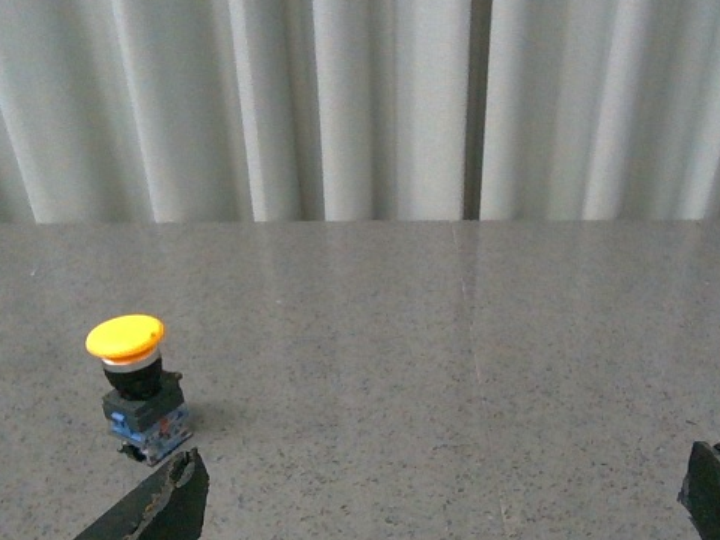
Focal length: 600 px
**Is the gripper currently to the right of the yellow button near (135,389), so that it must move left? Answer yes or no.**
Yes.

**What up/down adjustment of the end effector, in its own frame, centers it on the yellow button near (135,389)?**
Down 0.110 m.

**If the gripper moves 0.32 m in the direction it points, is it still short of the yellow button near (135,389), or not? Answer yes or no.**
No.

